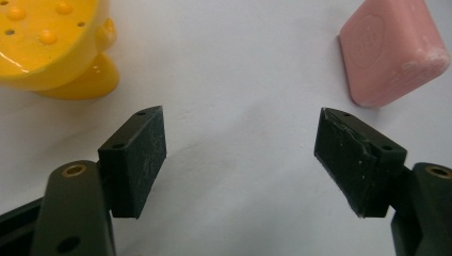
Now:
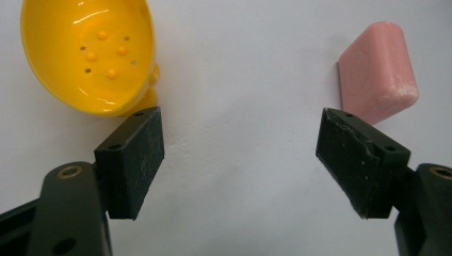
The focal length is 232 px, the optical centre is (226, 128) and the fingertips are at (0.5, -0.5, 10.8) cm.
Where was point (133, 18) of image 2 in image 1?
out of view
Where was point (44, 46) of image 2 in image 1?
out of view
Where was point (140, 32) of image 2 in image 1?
out of view
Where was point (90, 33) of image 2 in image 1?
out of view
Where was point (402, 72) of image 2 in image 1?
[428, 32]
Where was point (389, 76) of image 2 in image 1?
[413, 38]
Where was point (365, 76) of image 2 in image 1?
[379, 43]
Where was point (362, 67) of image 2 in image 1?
[373, 34]
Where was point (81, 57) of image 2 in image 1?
[2, 14]
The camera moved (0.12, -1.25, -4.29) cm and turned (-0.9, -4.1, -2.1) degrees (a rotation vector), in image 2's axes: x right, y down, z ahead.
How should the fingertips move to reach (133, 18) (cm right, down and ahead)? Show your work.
Same point in image 1: out of view, so can't triangulate
Depth by eye ≈ 17.7 cm
Right of the camera = (x - centre x) × depth / focal length = (133 - 226) × 17.7 / 232 = -7.1 cm
Down from the camera = (y - centre y) × depth / focal length = (18 - 128) × 17.7 / 232 = -8.4 cm
Offset = (right, down, depth) - fingertips = (-7.1, -8.4, 17.7) - (0.5, -0.5, 10.8) = (-7.6, -7.9, 6.9) cm
Would the fingertips close on that exact spot? no
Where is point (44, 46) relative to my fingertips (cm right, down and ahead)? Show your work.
Same point in image 1: out of view, so can't triangulate
Depth by eye ≈ 14.3 cm
Right of the camera = (x - centre x) × depth / focal length = (44 - 226) × 14.3 / 232 = -11.2 cm
Down from the camera = (y - centre y) × depth / focal length = (46 - 128) × 14.3 / 232 = -5.1 cm
Offset = (right, down, depth) - fingertips = (-11.2, -5.1, 14.3) - (0.5, -0.5, 10.8) = (-11.7, -4.6, 3.5) cm
Would the fingertips close on that exact spot? no
